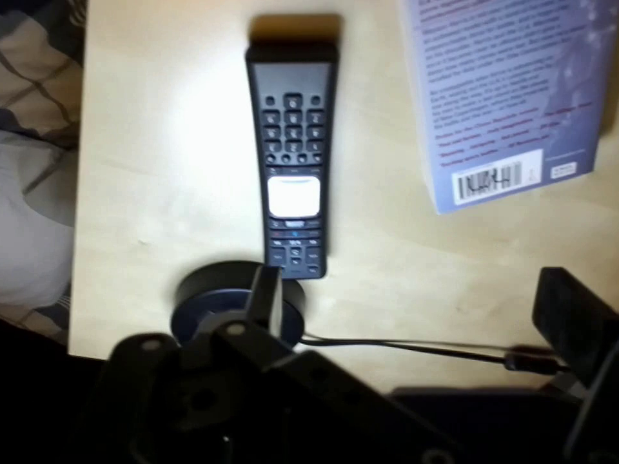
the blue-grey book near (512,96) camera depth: 26.7 cm
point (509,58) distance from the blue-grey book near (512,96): 2.4 cm
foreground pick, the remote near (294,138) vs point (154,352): point (154,352)
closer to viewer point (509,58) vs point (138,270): point (509,58)
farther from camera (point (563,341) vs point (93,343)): point (93,343)
